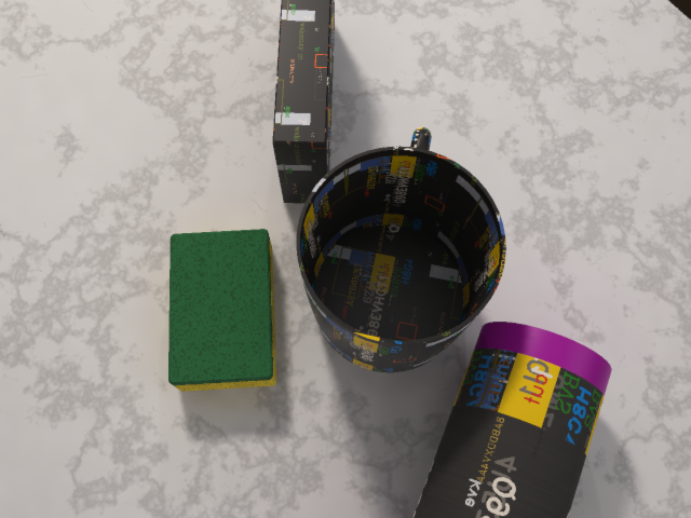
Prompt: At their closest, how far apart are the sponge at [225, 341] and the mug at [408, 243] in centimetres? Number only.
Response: 2.1

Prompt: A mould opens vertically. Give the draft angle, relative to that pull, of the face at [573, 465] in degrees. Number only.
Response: 41

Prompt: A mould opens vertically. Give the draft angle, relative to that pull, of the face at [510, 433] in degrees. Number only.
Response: 74

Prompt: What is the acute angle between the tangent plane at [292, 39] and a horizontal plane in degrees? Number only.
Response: 0

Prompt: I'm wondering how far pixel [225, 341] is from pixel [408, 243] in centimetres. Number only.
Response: 12.2

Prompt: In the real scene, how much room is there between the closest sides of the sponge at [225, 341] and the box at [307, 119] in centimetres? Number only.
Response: 2.8

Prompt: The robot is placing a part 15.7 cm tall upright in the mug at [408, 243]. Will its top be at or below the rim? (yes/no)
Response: no

